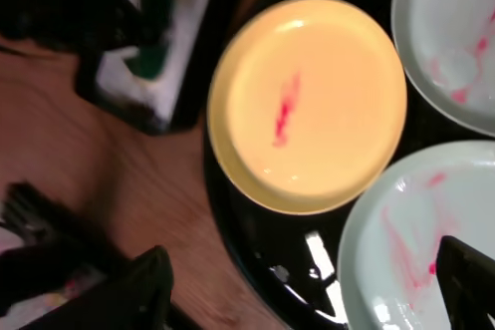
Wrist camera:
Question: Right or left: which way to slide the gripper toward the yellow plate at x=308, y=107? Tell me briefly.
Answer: To center on the yellow plate at x=308, y=107, the arm must translate right.

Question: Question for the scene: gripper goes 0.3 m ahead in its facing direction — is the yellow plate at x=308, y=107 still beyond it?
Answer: no

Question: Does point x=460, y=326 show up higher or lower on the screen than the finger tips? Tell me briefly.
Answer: In the shot, point x=460, y=326 appears lower than the finger tips.

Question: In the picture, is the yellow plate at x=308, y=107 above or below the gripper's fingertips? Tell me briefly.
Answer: The yellow plate at x=308, y=107 appears above the gripper's fingertips in the picture.

